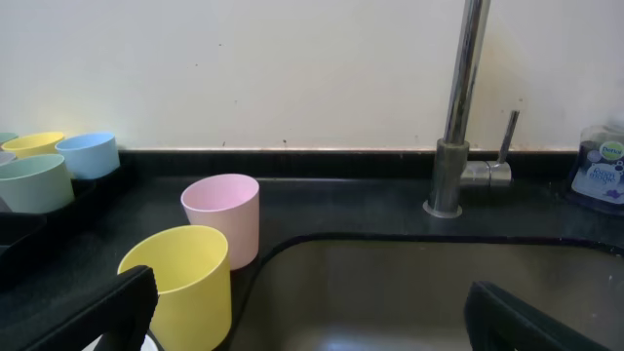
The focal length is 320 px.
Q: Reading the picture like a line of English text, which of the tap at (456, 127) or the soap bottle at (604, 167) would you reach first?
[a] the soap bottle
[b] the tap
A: [b]
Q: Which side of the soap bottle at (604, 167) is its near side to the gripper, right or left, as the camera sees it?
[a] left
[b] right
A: [a]
